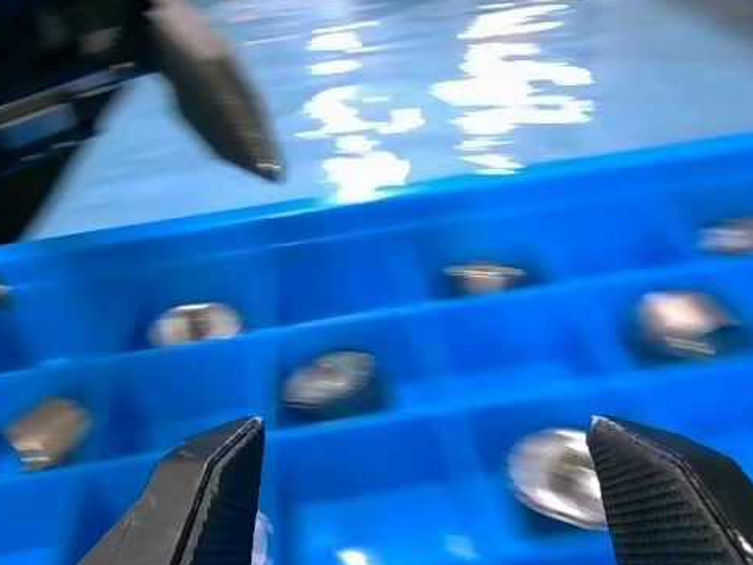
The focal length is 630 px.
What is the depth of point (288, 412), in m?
0.195
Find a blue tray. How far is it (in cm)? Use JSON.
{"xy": [391, 497], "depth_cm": 18.4}
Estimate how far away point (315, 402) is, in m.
0.191
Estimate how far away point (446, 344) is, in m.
0.207
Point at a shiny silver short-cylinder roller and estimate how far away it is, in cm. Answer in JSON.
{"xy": [43, 437], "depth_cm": 18.3}
